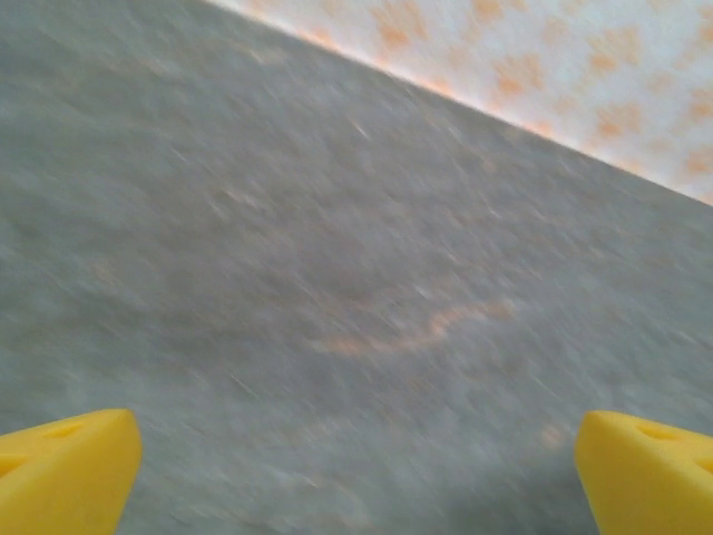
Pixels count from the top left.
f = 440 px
- distance from camera to pixel (320, 116)?
[A] 7.3 inches [B] 10.6 inches [C] 22.4 inches [D] 15.4 inches
- [D] 15.4 inches
- please estimate depth for pixel (110, 51)
[A] 5.1 inches [B] 8.3 inches [C] 13.5 inches [D] 3.1 inches
- [C] 13.5 inches
- From where this photo was taken, how far away is pixel (485, 140)?
[A] 33.8 inches [B] 18.3 inches
- [B] 18.3 inches
